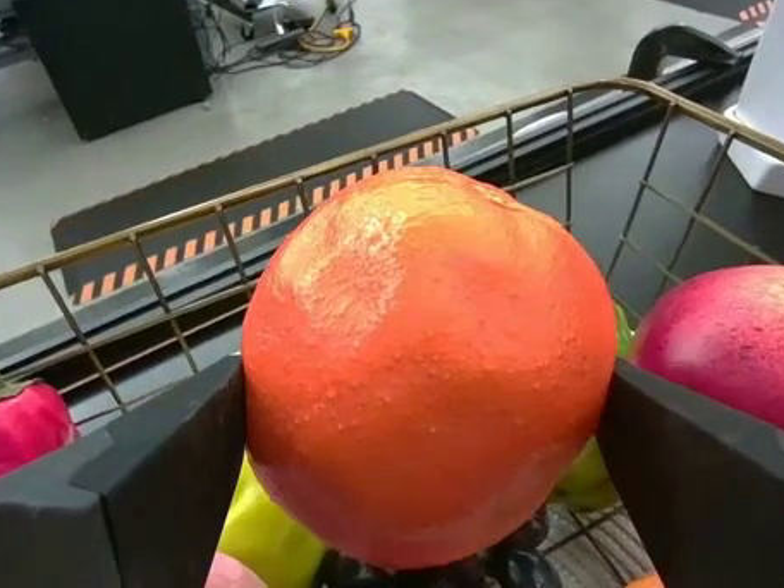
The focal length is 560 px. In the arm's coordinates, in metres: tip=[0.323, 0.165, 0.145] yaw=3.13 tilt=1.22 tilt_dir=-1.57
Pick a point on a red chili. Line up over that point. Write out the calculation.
Red chili: pixel (0, 420)
Where the gripper would land: (422, 380)
Error right in the image ≈ -0.115 m
Error up in the image ≈ 0.022 m (measured parallel to the ground, though from here the point appears below the landing spot)
Image right, in the arm's axes = (cos(yaw), sin(yaw)) = (cos(3.13), sin(3.13)) = (-1.000, 0.012)
Image up, in the arm's axes = (-sin(yaw), cos(yaw)) = (-0.012, -1.000)
Move = error right · image right + error up · image up = -0.115 · (-1.000, 0.012) + 0.022 · (-0.012, -1.000) = (0.115, -0.023) m
Goal = tip + move = (0.323, 0.165) + (0.115, -0.023) = (0.438, 0.142) m
Length of the move = √(0.115² + (-0.023)²) = 0.117 m
Already lined up (within 0.02 m)? 0.117 ≥ 0.02, so no
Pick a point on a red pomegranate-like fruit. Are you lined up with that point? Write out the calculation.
Red pomegranate-like fruit: pixel (779, 356)
Where the gripper would land: (422, 380)
Error right in the image ≈ 0.082 m
Error up in the image ≈ 0.014 m
Image right, in the arm's axes = (cos(yaw), sin(yaw)) = (cos(3.13), sin(3.13)) = (-1.000, 0.012)
Image up, in the arm's axes = (-sin(yaw), cos(yaw)) = (-0.012, -1.000)
Move = error right · image right + error up · image up = 0.082 · (-1.000, 0.012) + 0.014 · (-0.012, -1.000) = (-0.082, -0.013) m
Goal = tip + move = (0.323, 0.165) + (-0.082, -0.013) = (0.241, 0.152) m
Length of the move = √((-0.082)² + (-0.013)²) = 0.083 m
Lined up (within 0.02 m)? 0.083 ≥ 0.02, so no
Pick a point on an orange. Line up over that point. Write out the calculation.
Orange: pixel (427, 356)
Where the gripper would land: (422, 380)
Error right in the image ≈ -0.002 m
Error up in the image ≈ -0.017 m (measured parallel to the ground, though from here the point appears above the landing spot)
Image right, in the arm's axes = (cos(yaw), sin(yaw)) = (cos(3.13), sin(3.13)) = (-1.000, 0.012)
Image up, in the arm's axes = (-sin(yaw), cos(yaw)) = (-0.012, -1.000)
Move = error right · image right + error up · image up = -0.002 · (-1.000, 0.012) + (-0.017) · (-0.012, -1.000) = (0.002, 0.017) m
Goal = tip + move = (0.323, 0.165) + (0.002, 0.017) = (0.325, 0.182) m
Length of the move = √(0.002² + 0.017²) = 0.017 m
Already lined up (within 0.02 m)? 0.017 < 0.02, so yes
